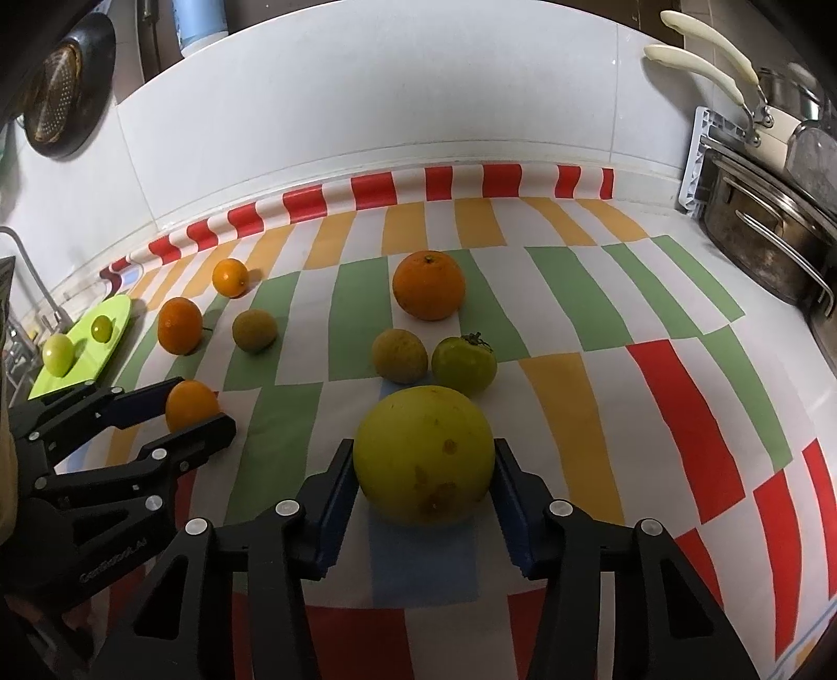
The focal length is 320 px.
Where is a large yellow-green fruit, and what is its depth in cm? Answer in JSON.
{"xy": [422, 456], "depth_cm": 8.4}
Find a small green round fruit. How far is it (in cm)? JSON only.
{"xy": [399, 355], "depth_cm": 14.6}
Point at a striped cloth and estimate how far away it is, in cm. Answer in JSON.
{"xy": [637, 388], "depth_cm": 14.2}
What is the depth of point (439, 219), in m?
0.275
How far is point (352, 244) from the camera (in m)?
0.257
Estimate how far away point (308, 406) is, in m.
0.153
